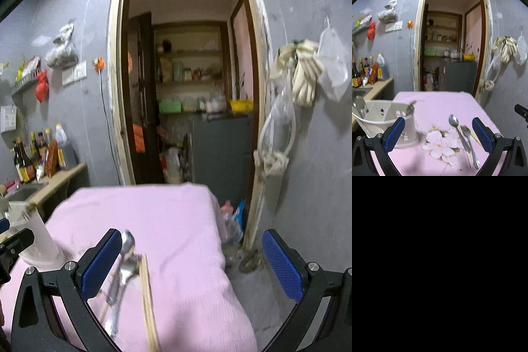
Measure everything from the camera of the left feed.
Input: Estimate how far from the lens the spoon at (127, 246) is. Answer in millimeters.
Output: ~298 mm.
Input: How far back from the lens is point (165, 286) in millimeters?
Output: ~222 mm.
Input: Let me know the depth of point (315, 99). Answer in millimeters.
Output: ~403 mm.
Input: How far is point (248, 212) from me, looking through this camera in millimeters?
Output: ~968 mm.
Input: Compute the depth of point (238, 172) in camera coordinates. Answer in millimeters.
Output: ~1197 mm.
Input: Is point (173, 123) or is point (217, 129) the farther one from the camera?
Output: Point (173, 123).
Input: dist the spoon at (127, 246) to point (248, 212) in millimeters?
Output: ~878 mm.
